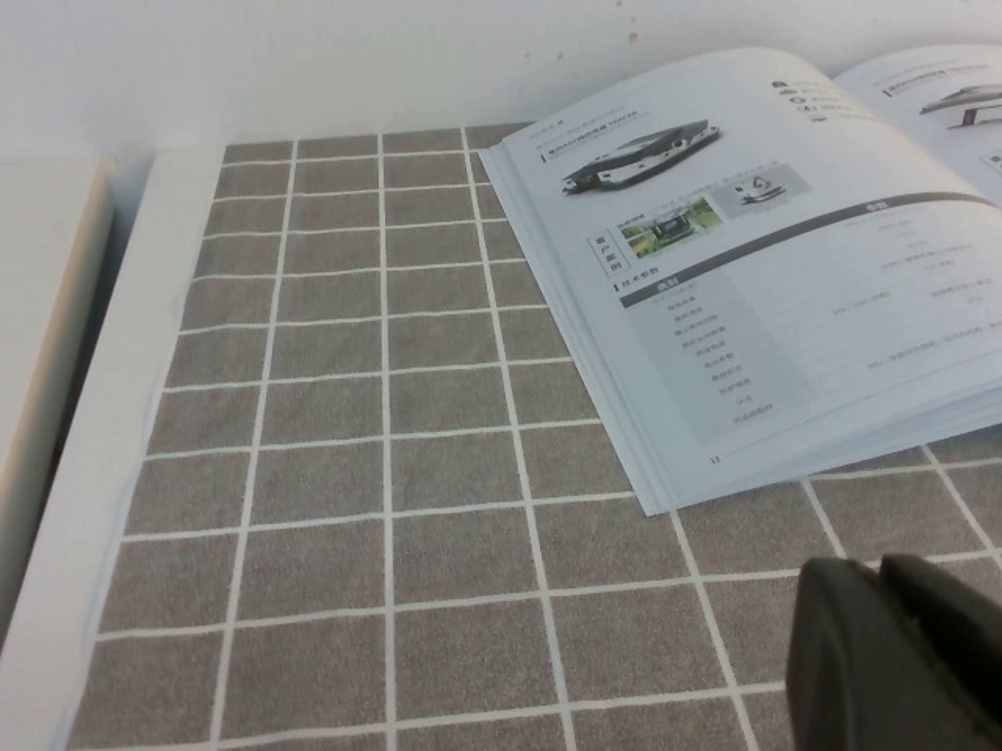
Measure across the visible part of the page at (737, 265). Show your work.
Physical size ≈ 20.0 cm
Edges: (568, 341), (950, 171)
Apparent size = √((950 − 568)² + (341 − 171)²) = 418 px
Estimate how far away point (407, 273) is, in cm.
46.3
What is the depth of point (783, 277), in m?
0.40
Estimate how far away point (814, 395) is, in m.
0.36
